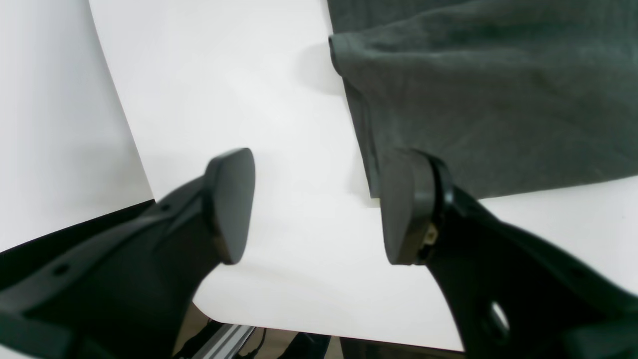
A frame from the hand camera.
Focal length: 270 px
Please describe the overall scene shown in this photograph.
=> A piece of dark grey-green fabric lies partly folded on a plain white surface, extending beyond the upper right of the view. Two dark gripper fingers reach in from the bottom of the image. Beyond the edge of the white surface, a dark area is visible at the lower left.
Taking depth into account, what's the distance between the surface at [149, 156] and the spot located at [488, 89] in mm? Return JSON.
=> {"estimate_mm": 339}
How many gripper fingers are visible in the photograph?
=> Two gripper fingers are visible.
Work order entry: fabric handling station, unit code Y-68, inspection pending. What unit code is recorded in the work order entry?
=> Y-68
